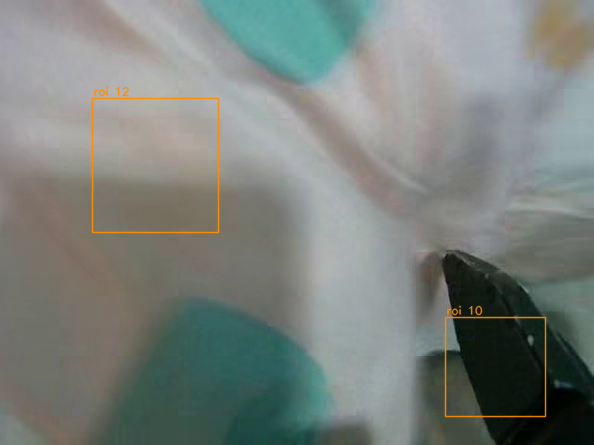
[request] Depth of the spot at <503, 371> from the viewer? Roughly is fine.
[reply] 8 centimeters
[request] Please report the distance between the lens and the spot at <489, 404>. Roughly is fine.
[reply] 8 centimeters
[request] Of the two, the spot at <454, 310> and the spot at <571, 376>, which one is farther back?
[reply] The spot at <454, 310>
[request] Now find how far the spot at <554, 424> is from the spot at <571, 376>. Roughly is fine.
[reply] 1 centimeter
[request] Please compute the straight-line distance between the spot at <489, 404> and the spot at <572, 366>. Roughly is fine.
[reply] 2 centimeters
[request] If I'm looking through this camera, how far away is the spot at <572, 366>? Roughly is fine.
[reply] 7 centimeters
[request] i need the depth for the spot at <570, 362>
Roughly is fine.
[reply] 7 centimeters
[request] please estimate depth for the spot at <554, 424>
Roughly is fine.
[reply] 7 centimeters
